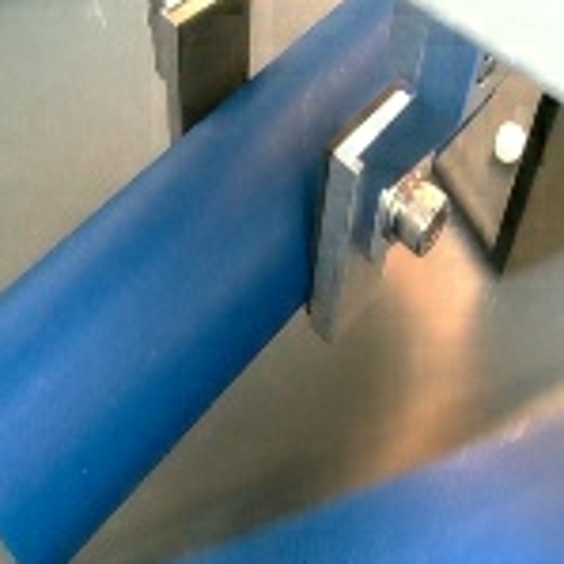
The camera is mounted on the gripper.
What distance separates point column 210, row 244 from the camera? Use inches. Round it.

5 in

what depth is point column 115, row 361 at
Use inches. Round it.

4 in

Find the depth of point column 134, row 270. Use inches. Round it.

5 in

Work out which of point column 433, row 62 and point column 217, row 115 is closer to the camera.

point column 433, row 62

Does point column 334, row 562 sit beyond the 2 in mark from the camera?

yes

